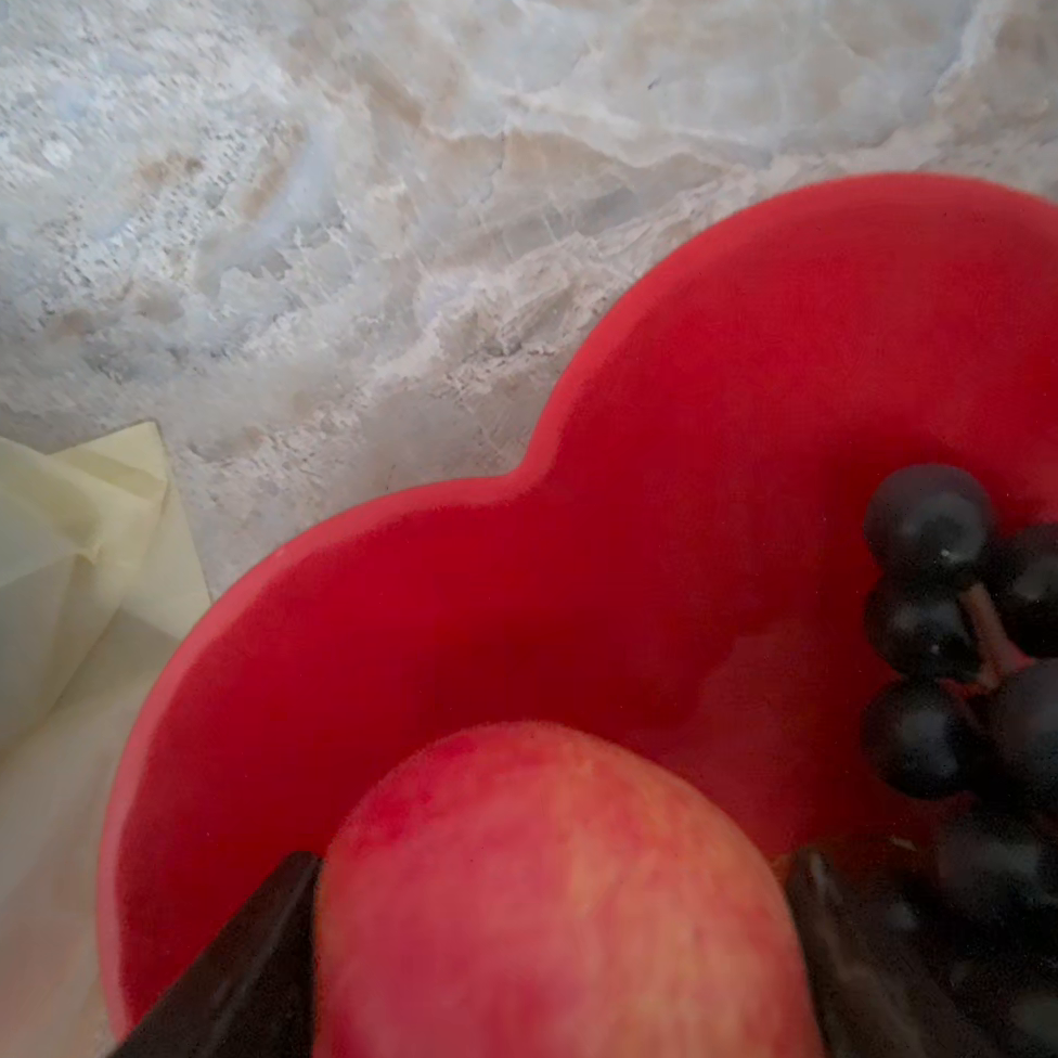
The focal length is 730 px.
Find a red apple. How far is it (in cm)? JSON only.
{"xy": [547, 911], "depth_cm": 6.7}
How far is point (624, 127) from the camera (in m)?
0.142
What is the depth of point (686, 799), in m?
0.081
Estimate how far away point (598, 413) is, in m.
0.095
